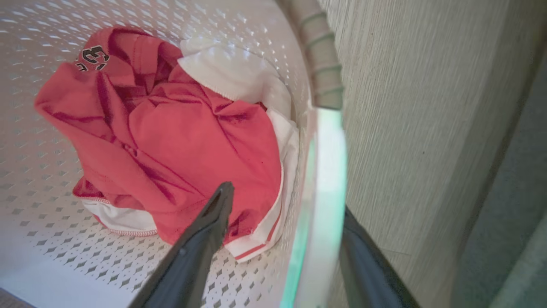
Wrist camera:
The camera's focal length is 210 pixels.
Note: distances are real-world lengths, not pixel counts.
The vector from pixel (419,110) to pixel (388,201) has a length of 102 mm.
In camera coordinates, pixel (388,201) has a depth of 234 mm.
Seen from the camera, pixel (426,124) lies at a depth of 220 mm.
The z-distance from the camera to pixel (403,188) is 229 mm.
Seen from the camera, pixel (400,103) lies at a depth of 221 mm.
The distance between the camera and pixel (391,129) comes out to 222 mm.
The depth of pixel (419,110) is 219 mm.
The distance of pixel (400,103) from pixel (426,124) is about 35 mm.
